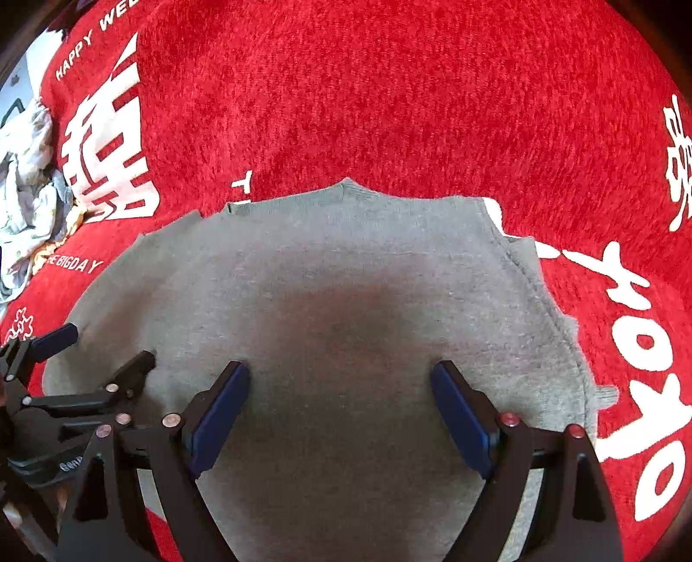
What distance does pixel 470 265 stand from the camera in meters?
0.17

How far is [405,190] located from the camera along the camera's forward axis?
222 mm

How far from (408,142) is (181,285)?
22.2 centimetres

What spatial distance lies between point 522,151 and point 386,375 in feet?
0.70

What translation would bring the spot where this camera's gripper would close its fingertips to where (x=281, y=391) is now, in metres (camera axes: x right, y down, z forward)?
(-0.031, 0.012, 0.000)

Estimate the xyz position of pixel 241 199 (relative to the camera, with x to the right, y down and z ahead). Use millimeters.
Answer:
(-110, -108, 272)

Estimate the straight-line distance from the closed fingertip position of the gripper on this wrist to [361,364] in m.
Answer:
0.01

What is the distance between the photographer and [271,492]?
9.6 cm

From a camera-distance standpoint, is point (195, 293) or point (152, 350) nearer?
point (152, 350)

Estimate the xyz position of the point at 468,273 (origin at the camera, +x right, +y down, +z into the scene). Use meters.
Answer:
(0.088, -0.015, 0.167)

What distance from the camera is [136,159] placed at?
267mm

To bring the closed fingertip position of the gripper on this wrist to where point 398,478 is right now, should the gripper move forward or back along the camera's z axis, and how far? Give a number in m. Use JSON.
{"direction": "back", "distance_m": 0.035}

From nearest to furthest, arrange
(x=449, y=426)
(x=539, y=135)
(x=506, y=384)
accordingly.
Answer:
(x=449, y=426) < (x=506, y=384) < (x=539, y=135)

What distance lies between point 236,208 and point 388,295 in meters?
0.20

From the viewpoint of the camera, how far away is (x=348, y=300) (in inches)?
6.46

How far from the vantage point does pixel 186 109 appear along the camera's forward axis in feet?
0.73

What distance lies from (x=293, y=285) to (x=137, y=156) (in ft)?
1.11

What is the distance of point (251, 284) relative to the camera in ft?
0.60

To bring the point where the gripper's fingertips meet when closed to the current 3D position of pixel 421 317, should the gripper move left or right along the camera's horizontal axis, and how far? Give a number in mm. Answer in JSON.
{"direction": "right", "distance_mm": 46}

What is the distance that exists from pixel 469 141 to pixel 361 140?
0.09m

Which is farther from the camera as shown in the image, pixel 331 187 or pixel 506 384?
pixel 331 187

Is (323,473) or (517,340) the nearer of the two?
(323,473)

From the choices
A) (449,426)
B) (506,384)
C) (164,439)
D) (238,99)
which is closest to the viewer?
(164,439)

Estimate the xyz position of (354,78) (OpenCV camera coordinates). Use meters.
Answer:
(0.012, -0.180, 0.167)

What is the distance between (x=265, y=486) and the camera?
9.8cm

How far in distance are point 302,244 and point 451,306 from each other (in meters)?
0.12

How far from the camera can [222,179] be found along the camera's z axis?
271mm
